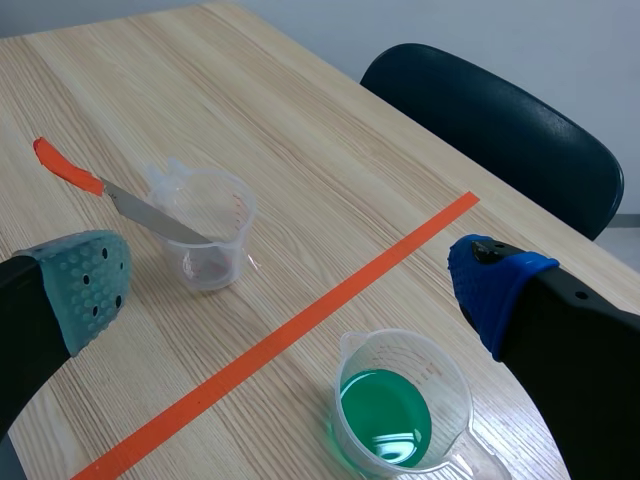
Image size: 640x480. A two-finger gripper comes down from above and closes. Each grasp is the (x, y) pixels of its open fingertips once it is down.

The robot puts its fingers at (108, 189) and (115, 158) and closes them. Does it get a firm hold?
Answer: No

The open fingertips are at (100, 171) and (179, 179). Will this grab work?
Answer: No

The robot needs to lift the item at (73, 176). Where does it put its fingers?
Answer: [[62, 201], [83, 161]]

